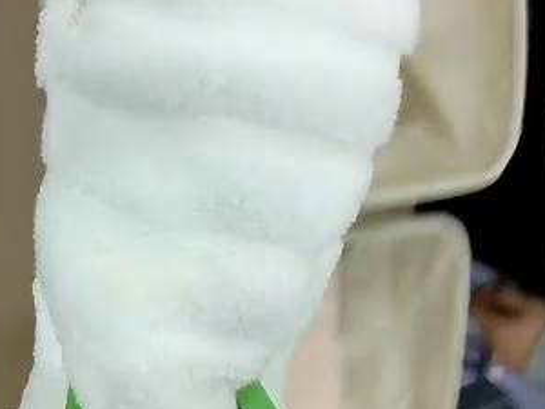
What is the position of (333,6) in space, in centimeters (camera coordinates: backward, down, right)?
(-10.2, -3.1, 1.0)

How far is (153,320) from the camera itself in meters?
0.11

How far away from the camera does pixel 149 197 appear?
0.11 m

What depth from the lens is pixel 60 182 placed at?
0.11 m

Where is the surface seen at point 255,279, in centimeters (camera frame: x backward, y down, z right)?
(-11.1, 1.3, -0.3)

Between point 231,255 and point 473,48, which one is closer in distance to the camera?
point 231,255

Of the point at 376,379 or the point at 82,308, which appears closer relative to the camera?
the point at 82,308

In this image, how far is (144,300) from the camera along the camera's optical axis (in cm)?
10.9

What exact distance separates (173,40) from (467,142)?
294 millimetres

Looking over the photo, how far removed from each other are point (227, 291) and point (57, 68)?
4.9 centimetres

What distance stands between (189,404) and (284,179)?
0.144 feet

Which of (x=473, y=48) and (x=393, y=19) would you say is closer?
(x=393, y=19)

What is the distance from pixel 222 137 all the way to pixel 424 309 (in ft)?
1.06

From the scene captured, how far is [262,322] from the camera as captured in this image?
0.11 m

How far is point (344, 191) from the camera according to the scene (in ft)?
0.37

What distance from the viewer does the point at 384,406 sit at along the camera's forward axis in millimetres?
420

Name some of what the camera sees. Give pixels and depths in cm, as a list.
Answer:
- towel (224, 199): 10.6 cm
- basket (449, 126): 37.9 cm

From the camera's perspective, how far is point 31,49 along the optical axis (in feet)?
1.11
